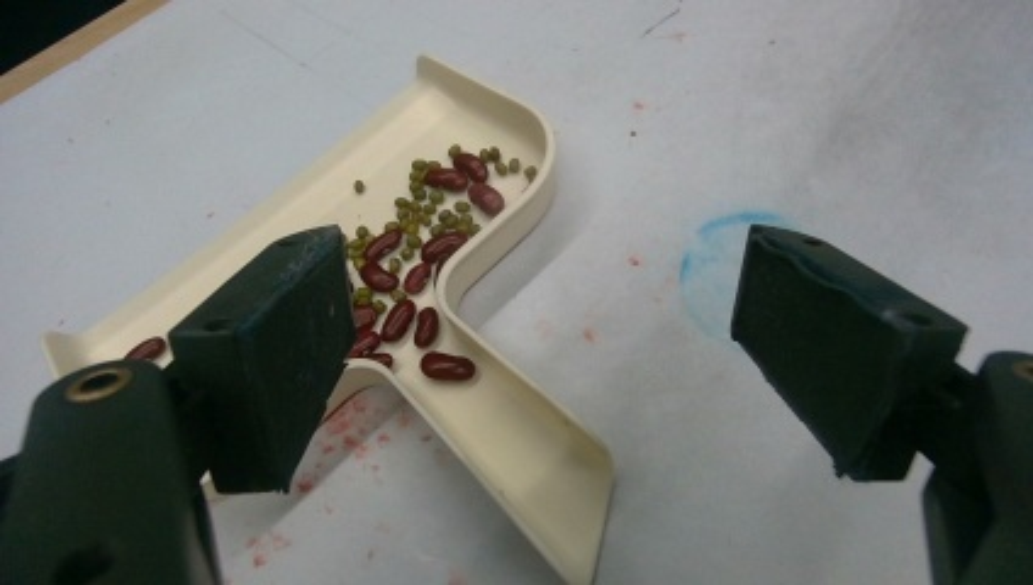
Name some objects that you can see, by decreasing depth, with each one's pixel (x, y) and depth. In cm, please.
red kidney bean: [468, 164], 19.9 cm
red kidney bean: [444, 179], 19.8 cm
red kidney bean: [383, 244], 18.9 cm
red kidney bean: [488, 198], 18.7 cm
red kidney bean: [154, 347], 18.5 cm
red kidney bean: [449, 242], 18.3 cm
red kidney bean: [376, 276], 18.2 cm
red kidney bean: [415, 281], 17.9 cm
red kidney bean: [400, 318], 17.1 cm
red kidney bean: [366, 340], 17.0 cm
red kidney bean: [427, 320], 16.9 cm
red kidney bean: [439, 364], 15.9 cm
cream plastic tray: [554, 476], 14.0 cm

